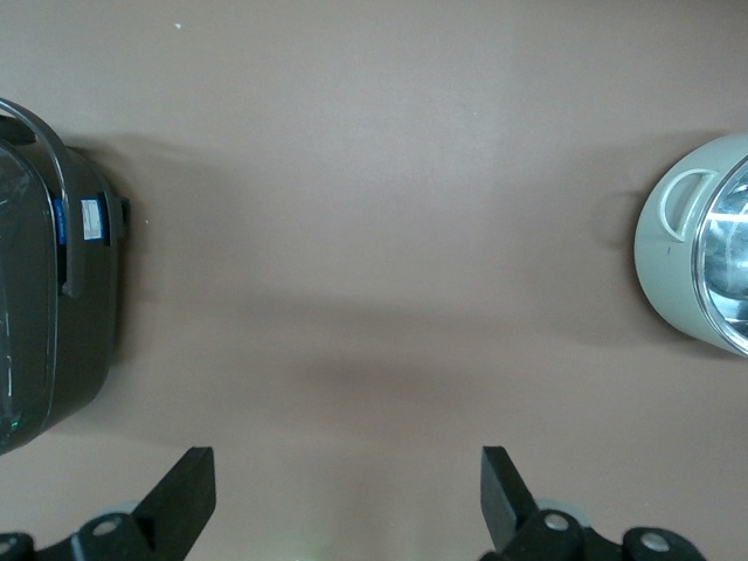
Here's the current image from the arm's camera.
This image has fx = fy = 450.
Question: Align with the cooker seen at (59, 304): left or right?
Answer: Left

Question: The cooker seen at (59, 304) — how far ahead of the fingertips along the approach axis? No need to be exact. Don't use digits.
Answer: Thirty centimetres

